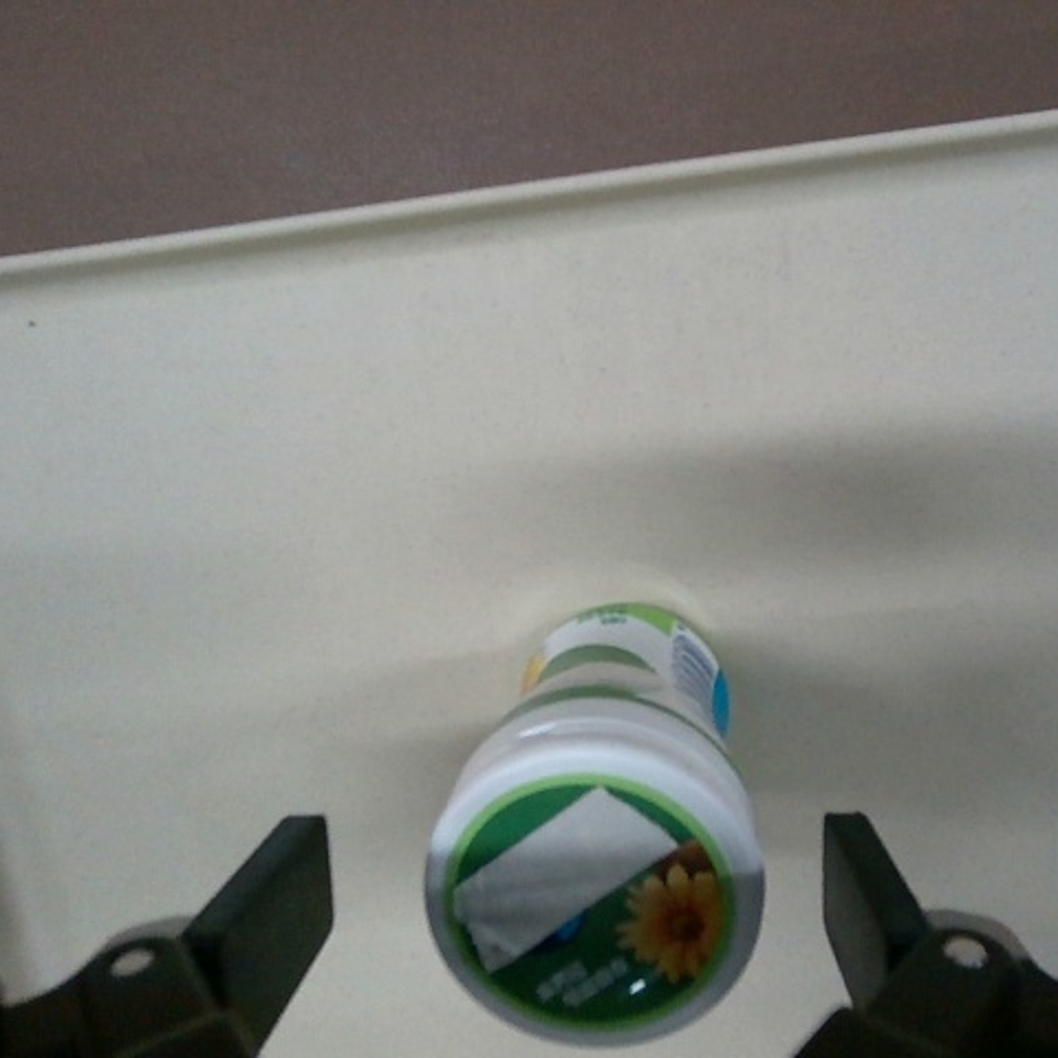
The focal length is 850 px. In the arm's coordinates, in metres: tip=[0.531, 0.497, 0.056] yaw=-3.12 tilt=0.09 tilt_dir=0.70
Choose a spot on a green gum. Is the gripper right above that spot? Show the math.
Green gum: at (598, 884)
Going straight down, the gripper lands at: (580, 821)
Gap right in the image ≈ 0.007 m
Gap up in the image ≈ 0.009 m (measured in the arm's xy plane; from this camera angle, the point appears below the landing spot)
Image right, in the arm's axes = (cos(yaw), sin(yaw)) = (cos(-3.12), sin(-3.12)) = (-1.000, -0.022)
Image up, in the arm's axes = (-sin(yaw), cos(yaw)) = (0.022, -1.000)
Move = gap right × image right + gap up × image up = 0.007 × (-1.000, -0.022) + 0.009 × (0.022, -1.000) = (-0.007, -0.009) m
Target = tip + move = (0.531, 0.497) + (-0.007, -0.009) = (0.524, 0.488) m
Distance to move = √((-0.007)² + (-0.009)²) = 0.011 m
Lined up (within 0.02 m)? 0.011 < 0.02, so yes
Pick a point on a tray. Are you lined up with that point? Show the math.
Tray: at (250, 444)
Going straight down, the gripper lands at: (580, 821)
Gap right in the image ≈ -0.090 m
Gap up in the image ≈ 0.066 m
Image right, in the arm's axes = (cos(yaw), sin(yaw)) = (cos(-3.12), sin(-3.12)) = (-1.000, -0.022)
Image up, in the arm's axes = (-sin(yaw), cos(yaw)) = (0.022, -1.000)
Move = gap right × image right + gap up × image up = -0.090 × (-1.000, -0.022) + 0.066 × (0.022, -1.000) = (0.091, -0.064) m
Target = tip + move = (0.531, 0.497) + (0.091, -0.064) = (0.622, 0.433) m
Distance to move = √(0.091² + (-0.064)²) = 0.111 m
Lined up (within 0.02 m)? 0.111 ≥ 0.02, so no
